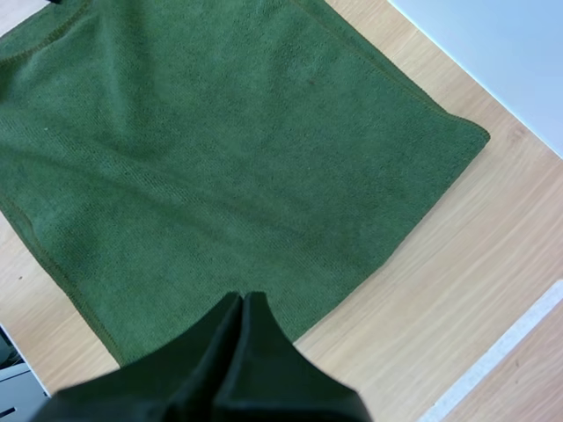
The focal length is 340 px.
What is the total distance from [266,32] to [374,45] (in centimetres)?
10.1

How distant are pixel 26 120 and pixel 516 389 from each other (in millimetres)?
470

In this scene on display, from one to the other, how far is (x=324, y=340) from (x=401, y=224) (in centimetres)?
11.3

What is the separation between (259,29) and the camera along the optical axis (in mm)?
316

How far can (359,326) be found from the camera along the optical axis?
27.1 centimetres

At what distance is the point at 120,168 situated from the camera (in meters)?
0.294

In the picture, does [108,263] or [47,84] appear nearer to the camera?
[108,263]

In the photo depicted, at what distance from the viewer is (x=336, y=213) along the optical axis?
285 mm

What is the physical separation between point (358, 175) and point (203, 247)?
0.144 meters

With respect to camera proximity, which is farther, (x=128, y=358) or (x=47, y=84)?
(x=47, y=84)

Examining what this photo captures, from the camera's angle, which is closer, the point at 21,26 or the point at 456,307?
the point at 456,307

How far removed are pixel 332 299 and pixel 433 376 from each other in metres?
0.097

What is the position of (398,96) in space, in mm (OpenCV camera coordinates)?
(99, -104, 299)

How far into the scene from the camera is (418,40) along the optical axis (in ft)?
1.019

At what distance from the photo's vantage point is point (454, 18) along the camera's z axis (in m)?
0.311

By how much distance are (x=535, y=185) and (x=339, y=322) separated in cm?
20.0

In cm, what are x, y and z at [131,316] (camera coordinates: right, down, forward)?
(-12.6, 8.4, 27.7)

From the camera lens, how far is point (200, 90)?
30.8 cm

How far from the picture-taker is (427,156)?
289 millimetres

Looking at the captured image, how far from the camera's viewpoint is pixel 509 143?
291 mm

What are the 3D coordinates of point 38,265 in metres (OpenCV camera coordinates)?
(-0.211, 0.044, 0.289)
